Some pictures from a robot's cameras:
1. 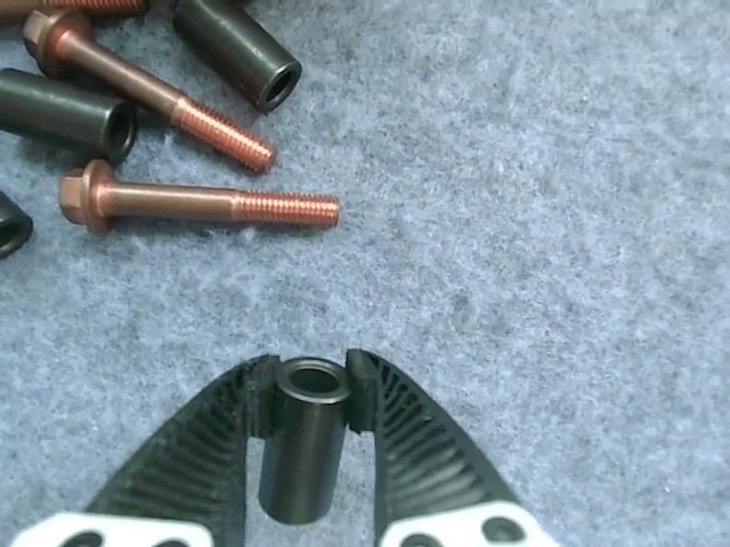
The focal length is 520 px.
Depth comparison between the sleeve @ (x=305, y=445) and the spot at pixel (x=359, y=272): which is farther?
The spot at pixel (x=359, y=272).
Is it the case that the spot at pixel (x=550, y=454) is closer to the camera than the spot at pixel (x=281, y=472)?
No.
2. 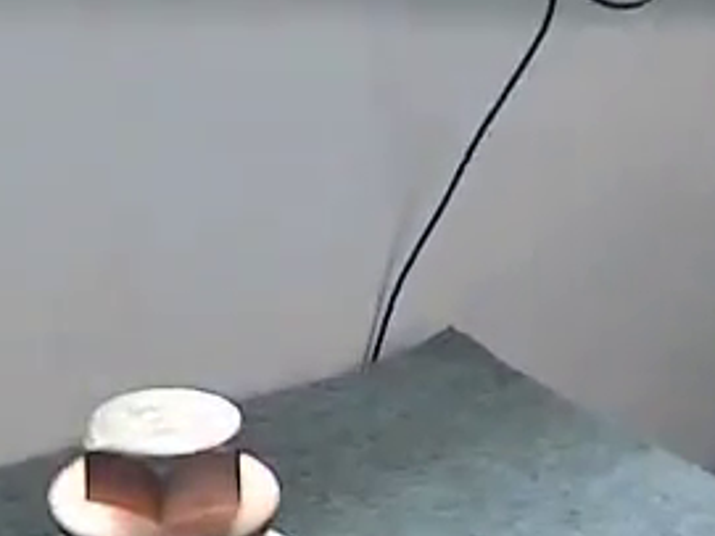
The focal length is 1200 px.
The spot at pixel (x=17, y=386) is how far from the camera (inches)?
Around 18 in.
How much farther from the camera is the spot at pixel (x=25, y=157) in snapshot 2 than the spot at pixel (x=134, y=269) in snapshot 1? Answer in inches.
11 in.
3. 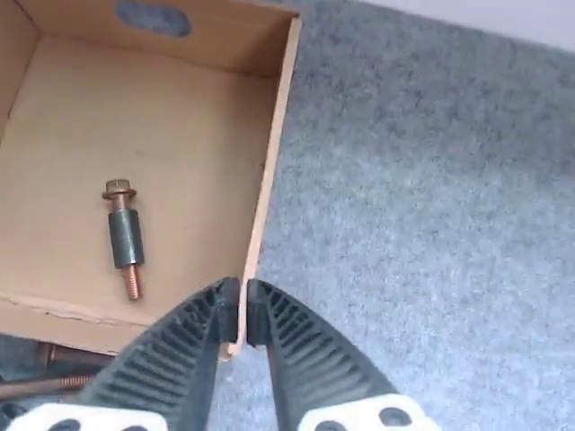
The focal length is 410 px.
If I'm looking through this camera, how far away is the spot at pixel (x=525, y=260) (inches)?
Around 11 in.
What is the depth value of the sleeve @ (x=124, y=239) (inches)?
Around 10 in.
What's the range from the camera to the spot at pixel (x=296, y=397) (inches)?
Around 3 in.
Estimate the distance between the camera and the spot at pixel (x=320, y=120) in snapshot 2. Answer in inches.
Around 22 in.
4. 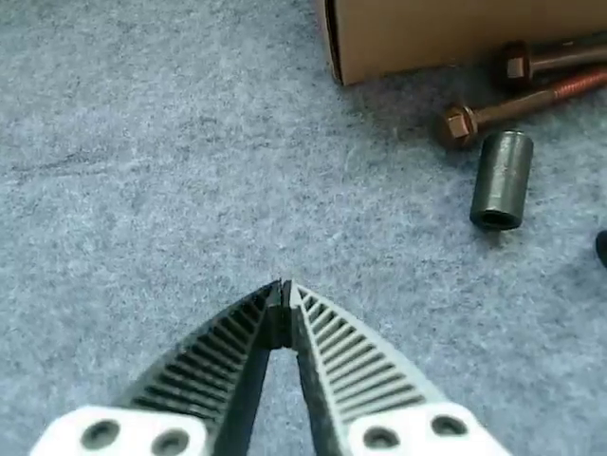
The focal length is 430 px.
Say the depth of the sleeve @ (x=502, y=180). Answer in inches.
Around 6 in.
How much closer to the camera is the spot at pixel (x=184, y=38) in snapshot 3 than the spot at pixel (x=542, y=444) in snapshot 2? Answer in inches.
13 in.
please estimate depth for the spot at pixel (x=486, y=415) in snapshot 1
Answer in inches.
Around 6 in.
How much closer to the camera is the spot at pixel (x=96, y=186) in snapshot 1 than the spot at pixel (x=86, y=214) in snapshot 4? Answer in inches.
2 in.
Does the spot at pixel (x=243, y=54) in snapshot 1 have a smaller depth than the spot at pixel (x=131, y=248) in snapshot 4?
Yes.
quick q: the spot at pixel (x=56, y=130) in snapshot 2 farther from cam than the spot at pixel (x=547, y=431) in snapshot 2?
No.
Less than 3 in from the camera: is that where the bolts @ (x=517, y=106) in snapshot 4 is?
No.
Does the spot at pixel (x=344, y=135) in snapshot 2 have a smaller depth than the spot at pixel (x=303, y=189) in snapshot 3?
No.
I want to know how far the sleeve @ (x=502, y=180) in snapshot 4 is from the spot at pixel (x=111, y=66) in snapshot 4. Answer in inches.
Around 7 in.
